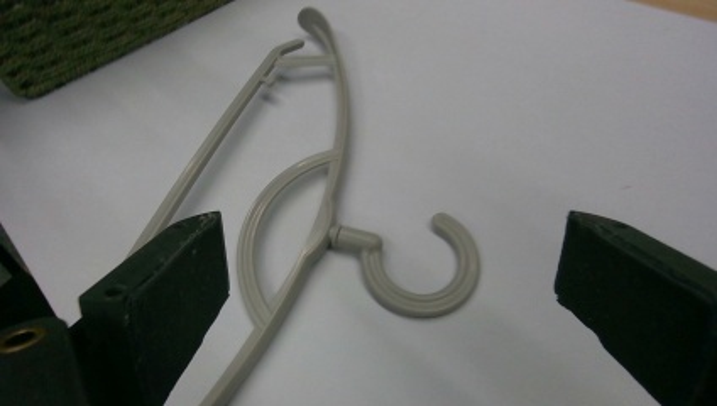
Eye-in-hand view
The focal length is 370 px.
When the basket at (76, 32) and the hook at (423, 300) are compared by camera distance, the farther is the basket.
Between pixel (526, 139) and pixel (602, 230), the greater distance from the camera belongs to pixel (526, 139).
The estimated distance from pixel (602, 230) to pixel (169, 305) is 9.0 cm.
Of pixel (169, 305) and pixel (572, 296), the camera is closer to pixel (169, 305).
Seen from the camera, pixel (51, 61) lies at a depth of 30.9 cm.
